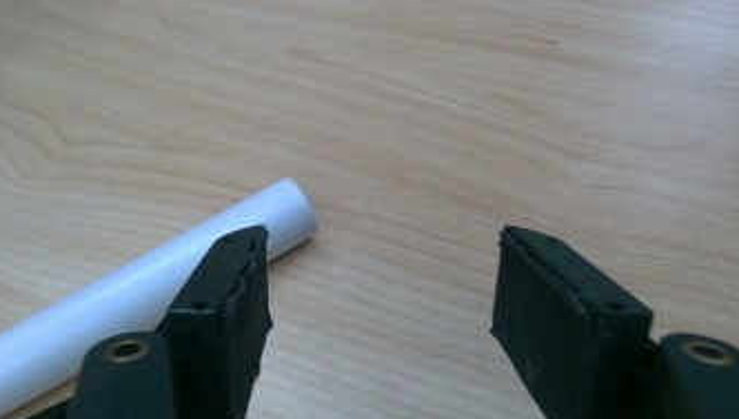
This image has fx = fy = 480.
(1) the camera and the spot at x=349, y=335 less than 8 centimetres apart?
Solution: No.
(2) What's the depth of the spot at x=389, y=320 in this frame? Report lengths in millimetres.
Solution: Roughly 177 millimetres.
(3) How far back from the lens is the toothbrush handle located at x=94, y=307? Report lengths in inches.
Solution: Roughly 6.2 inches.
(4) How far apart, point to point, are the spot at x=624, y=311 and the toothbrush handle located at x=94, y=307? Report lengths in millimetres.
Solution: Roughly 158 millimetres.
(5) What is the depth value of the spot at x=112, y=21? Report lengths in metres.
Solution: Roughly 0.299 metres.
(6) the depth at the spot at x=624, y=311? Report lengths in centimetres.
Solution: Roughly 6.9 centimetres.
